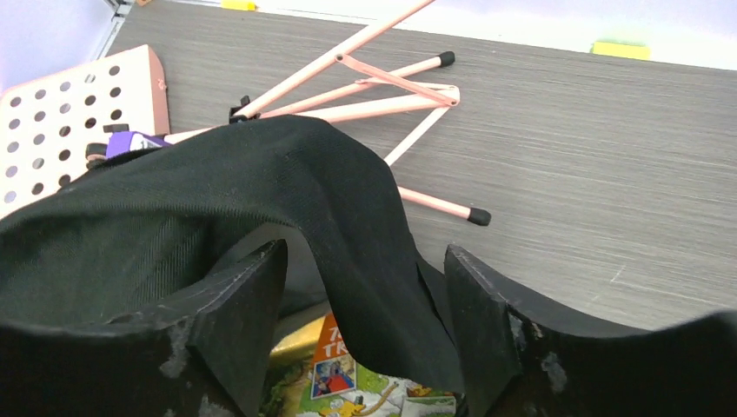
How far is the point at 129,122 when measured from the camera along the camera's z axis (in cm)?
56.6

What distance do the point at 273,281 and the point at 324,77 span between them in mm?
520

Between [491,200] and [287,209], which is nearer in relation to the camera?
[287,209]

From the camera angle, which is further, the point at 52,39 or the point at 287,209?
the point at 52,39

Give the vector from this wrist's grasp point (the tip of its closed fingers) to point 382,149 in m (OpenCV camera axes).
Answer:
(0.020, -0.102, 0.388)

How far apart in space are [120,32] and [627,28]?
2.757 feet

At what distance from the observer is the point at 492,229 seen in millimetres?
489

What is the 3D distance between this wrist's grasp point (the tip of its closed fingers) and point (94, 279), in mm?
109

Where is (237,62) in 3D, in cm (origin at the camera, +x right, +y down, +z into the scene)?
(-22.3, -24.7, 62.5)

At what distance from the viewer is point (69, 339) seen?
43mm

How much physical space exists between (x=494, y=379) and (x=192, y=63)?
0.704m

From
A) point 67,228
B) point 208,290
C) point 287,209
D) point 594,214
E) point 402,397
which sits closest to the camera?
point 208,290

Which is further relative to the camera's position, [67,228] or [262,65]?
[262,65]

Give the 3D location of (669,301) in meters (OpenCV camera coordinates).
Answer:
(0.352, 0.108, 0.438)

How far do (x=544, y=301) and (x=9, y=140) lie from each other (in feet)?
2.602

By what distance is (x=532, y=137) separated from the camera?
520 millimetres

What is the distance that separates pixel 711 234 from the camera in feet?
1.488

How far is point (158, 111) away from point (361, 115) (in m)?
0.344

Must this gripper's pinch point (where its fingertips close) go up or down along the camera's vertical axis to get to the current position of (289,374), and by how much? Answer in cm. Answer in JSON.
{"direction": "down", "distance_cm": 14.1}

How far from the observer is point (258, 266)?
115 mm

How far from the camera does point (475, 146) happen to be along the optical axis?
526 mm

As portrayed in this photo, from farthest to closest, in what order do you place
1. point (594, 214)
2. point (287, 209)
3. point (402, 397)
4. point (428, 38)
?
point (428, 38) → point (594, 214) → point (402, 397) → point (287, 209)

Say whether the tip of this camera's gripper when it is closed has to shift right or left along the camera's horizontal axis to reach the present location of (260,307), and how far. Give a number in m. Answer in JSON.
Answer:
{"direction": "left", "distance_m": 0.031}

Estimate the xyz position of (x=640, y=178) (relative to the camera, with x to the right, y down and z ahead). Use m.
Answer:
(0.352, -0.041, 0.484)

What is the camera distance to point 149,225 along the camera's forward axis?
147mm

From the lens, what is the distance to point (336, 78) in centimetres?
59.0

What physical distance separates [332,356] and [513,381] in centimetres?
28.3
